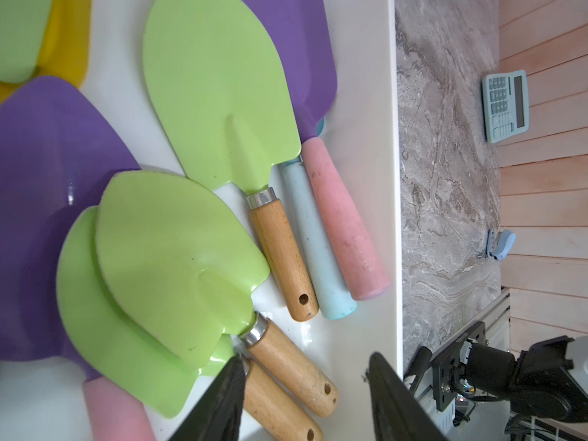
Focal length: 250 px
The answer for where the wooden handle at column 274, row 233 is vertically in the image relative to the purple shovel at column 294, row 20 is down.
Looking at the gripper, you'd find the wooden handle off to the left in this shot.
